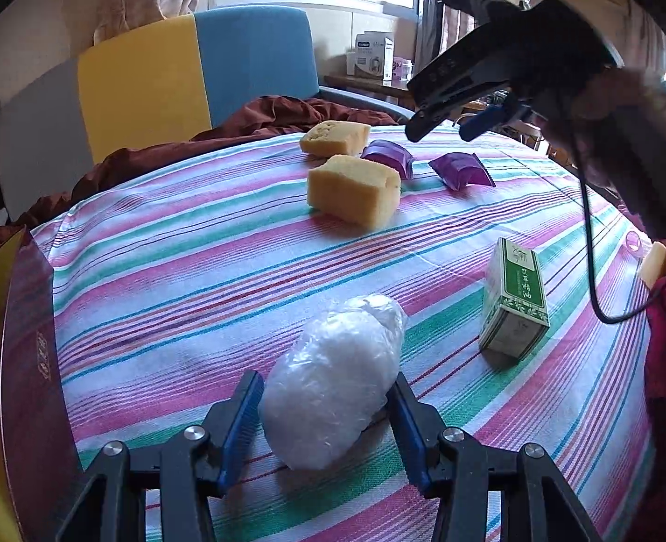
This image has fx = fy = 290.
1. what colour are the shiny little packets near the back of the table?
they're purple.
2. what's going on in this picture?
a black two-fingered gripper is around a white plastic-wrapped bundle on a table with a striped cloth, with a small box, yellow sponge-like blocks and purple packets nearby, and a hand holding another black device on the right.
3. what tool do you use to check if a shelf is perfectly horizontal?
a spirit level
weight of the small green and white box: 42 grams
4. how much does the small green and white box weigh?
it weighs 42 grams.
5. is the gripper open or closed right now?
open, around the white bundle
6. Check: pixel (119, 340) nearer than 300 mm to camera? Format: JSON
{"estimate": true}
